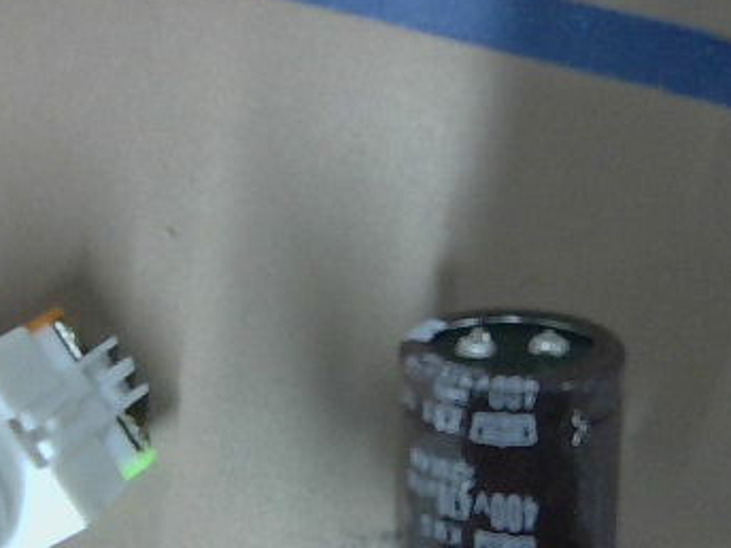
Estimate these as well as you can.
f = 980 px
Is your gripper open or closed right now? Can't tell; no gripper visible
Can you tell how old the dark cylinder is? No, I can't tell its age from this photo.
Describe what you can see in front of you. A dark cylindrical capacitor with pale printing and two metal terminals on top is at the lower right, on a plain brownish-grey surface. At the left edge is a white and grey plastic part with small orange and green pieces. A strip of blue runs across the top right.
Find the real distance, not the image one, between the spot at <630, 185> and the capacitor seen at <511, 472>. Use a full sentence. Measured in 3D, the distance from the spot at <630, 185> to the capacitor seen at <511, 472> is 5.1 centimetres.
